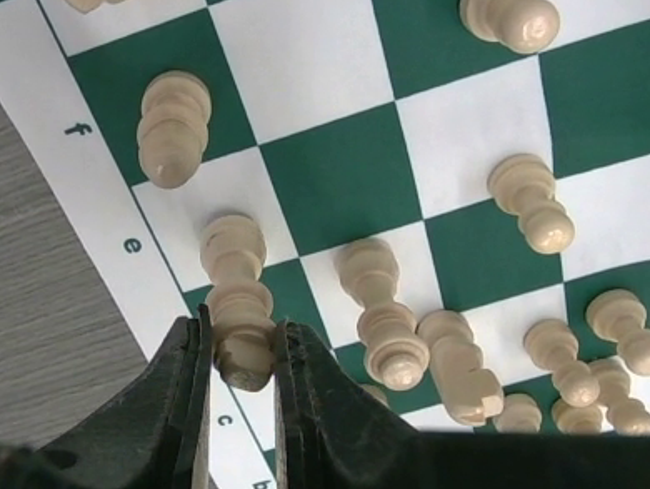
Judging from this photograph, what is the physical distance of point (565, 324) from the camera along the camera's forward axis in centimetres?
21.7

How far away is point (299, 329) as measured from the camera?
0.434 ft

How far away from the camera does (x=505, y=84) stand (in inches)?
6.77

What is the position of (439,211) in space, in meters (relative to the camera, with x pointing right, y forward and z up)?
(0.032, 0.189, 0.009)

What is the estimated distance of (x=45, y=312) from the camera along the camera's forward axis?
0.627ft

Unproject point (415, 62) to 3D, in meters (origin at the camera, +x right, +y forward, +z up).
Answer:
(0.022, 0.166, 0.045)

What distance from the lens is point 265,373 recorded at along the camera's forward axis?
0.141 meters

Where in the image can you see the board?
[344,177]

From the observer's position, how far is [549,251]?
16.8 centimetres

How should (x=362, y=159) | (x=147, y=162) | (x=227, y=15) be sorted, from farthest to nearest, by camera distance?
1. (x=362, y=159)
2. (x=227, y=15)
3. (x=147, y=162)

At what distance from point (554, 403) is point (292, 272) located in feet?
0.360

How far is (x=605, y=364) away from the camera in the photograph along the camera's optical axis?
0.738 feet

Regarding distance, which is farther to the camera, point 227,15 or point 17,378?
point 17,378

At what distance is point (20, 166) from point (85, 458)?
0.121 metres

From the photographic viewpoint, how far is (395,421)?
0.090 metres

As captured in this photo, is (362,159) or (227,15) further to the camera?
(362,159)

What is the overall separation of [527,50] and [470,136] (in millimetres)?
38

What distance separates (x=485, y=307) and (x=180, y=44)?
0.398ft
